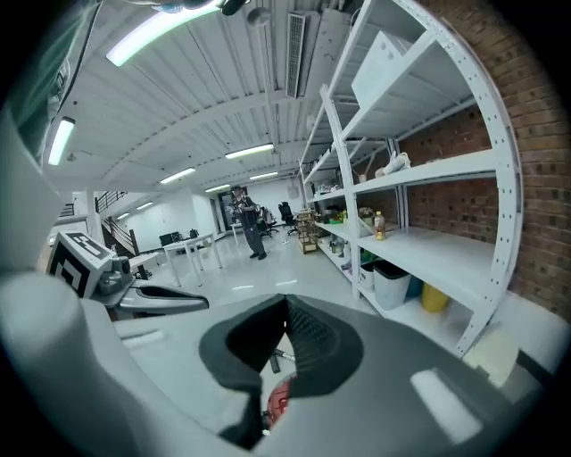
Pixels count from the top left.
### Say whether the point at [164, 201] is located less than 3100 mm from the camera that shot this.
no

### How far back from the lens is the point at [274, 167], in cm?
about 508.5 cm

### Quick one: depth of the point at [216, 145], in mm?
about 2821 mm

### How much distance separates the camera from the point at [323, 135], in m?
about 1.582 m

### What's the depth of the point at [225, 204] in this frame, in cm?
about 544.7 cm

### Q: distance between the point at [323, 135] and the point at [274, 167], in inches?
about 150.7 in

